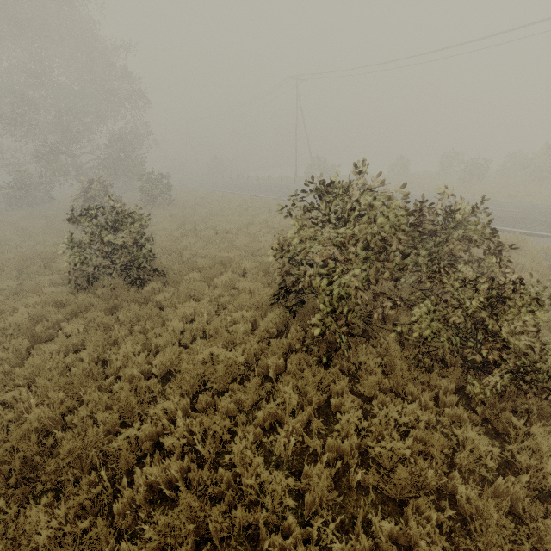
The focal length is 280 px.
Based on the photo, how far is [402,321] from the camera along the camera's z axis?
20.7 feet

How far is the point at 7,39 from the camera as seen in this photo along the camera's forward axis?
65.7 feet

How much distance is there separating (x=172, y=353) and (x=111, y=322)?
2393 millimetres

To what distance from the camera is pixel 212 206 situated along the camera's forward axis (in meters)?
19.4

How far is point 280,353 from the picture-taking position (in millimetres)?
5750

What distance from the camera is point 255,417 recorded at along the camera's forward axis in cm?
477

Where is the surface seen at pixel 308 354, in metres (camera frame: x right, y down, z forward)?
(0.70, 1.65, 5.79)

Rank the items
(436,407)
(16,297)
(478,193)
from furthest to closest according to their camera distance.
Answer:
(478,193) → (16,297) → (436,407)

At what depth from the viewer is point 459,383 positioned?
16.2 ft

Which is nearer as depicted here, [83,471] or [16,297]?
[83,471]

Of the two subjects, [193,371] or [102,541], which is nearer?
[102,541]

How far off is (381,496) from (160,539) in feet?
8.96

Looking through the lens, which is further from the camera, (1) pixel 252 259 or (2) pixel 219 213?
(2) pixel 219 213

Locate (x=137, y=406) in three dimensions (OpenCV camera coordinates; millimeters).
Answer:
(-2283, 2169, 4551)

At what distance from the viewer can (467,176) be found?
2498 centimetres

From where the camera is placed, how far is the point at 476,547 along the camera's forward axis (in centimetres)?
308

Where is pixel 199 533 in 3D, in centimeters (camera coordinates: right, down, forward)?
(-91, 308, 329)

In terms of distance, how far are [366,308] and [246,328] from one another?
335 centimetres

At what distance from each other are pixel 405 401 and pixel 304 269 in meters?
2.90

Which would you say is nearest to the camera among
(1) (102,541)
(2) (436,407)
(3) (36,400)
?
(1) (102,541)

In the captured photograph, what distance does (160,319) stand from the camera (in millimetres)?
7242
